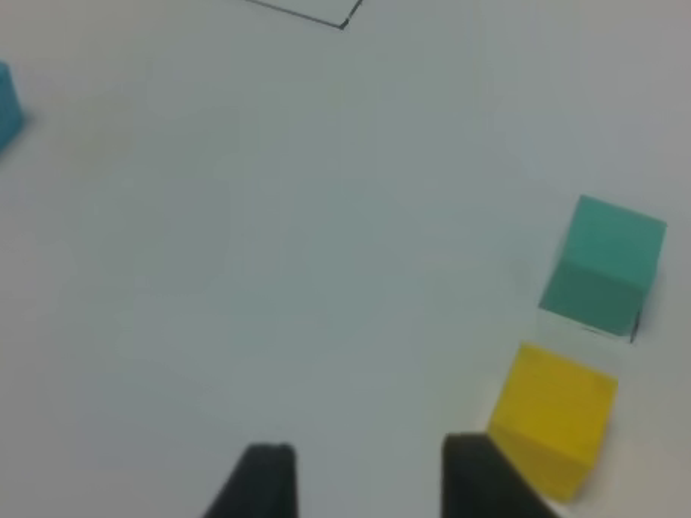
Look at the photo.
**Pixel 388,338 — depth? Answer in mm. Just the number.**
419

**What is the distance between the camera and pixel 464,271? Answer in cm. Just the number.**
44.6

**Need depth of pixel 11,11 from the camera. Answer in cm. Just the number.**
53.1

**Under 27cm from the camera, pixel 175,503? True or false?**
False.

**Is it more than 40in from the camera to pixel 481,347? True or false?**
False.

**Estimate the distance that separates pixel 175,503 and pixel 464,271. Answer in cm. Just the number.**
17.4

